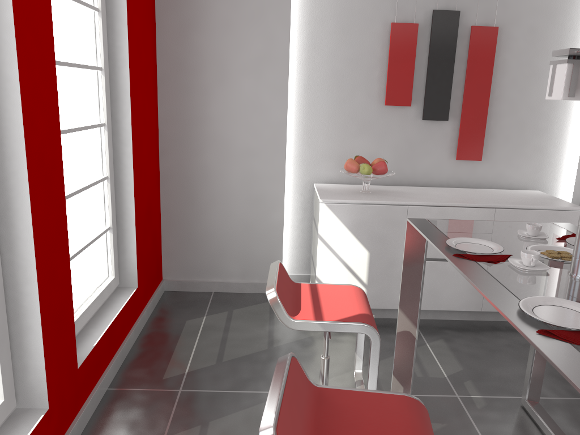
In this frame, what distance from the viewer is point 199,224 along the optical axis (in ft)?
12.8

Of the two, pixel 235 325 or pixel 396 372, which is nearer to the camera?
pixel 396 372

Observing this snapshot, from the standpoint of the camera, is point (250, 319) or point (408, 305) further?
point (250, 319)

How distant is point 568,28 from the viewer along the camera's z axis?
150 inches

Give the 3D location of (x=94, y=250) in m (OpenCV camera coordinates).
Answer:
(-1.10, 0.19, 2.83)

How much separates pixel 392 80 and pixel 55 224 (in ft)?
8.84

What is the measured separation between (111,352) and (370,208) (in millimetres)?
1841

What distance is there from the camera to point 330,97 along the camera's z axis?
153 inches

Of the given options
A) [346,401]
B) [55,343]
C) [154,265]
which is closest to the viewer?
[346,401]

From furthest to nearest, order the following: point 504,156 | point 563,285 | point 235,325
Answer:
1. point 504,156
2. point 235,325
3. point 563,285

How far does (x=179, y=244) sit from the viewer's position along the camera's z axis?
3.93m

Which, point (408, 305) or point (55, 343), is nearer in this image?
point (55, 343)

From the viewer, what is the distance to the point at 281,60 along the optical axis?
3.62 m

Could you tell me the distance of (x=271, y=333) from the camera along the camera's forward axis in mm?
3358

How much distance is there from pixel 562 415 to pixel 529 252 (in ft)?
4.36

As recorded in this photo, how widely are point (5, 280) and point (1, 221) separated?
231 mm

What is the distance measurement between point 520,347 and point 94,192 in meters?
2.83

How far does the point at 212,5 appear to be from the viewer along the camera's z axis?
352 centimetres

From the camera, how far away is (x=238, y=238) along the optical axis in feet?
12.9

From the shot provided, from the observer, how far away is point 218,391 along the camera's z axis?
2.70m

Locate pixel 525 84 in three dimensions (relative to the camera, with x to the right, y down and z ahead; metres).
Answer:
(1.83, -1.03, 3.90)

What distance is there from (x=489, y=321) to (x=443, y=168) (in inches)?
48.5

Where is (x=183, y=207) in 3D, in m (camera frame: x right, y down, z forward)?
(-0.82, -0.08, 3.86)
